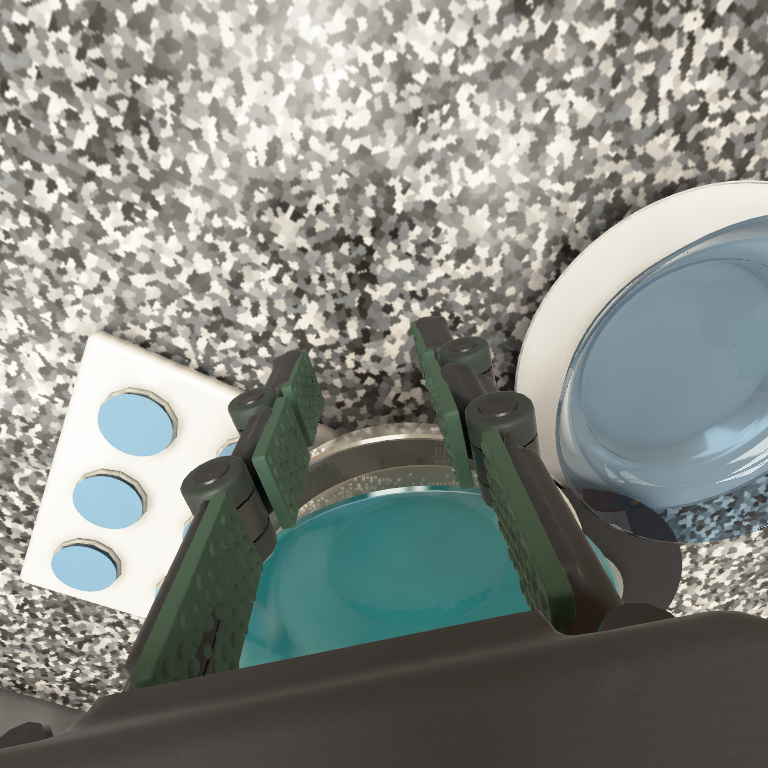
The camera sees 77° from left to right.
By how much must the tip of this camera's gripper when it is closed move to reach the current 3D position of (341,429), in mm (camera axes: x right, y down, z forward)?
(-17, 24, 92)

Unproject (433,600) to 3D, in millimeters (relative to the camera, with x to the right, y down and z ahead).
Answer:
(28, 122, 273)

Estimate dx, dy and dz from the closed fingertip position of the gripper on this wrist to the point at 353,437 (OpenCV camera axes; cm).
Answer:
(-0.7, 2.3, 4.5)

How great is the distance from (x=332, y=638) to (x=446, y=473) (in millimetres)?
143

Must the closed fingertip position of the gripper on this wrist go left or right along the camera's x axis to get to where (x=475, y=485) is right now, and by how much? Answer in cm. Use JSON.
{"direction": "right", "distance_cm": 4.2}

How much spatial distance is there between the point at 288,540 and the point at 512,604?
0.131 m

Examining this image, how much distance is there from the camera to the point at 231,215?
0.697ft

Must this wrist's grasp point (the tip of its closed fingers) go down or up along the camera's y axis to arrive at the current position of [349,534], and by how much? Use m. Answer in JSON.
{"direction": "down", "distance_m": 0.077}

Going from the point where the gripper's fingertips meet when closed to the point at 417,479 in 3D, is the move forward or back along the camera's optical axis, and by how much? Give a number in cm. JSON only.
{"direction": "forward", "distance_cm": 2.0}

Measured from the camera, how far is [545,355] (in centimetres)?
22.8

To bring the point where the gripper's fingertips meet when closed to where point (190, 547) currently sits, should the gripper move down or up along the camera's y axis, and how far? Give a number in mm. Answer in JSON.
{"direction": "down", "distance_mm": 31}

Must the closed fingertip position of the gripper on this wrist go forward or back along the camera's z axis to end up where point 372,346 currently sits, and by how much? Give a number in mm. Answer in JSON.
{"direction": "forward", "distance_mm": 71}

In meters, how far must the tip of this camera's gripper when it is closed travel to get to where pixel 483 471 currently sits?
0.067

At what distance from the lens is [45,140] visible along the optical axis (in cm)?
19.8

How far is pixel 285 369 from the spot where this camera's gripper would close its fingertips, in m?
0.029

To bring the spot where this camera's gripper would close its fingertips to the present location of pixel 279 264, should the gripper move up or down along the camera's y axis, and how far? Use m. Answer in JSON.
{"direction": "up", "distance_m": 0.056}

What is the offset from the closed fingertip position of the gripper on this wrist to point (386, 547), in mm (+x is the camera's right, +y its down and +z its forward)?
(8, 85, 83)

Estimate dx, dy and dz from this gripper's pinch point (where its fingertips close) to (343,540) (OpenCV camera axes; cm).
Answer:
(-1.5, 8.1, 8.1)

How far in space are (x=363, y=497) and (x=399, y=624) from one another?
140 mm

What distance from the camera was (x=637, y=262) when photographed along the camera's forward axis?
0.211 metres
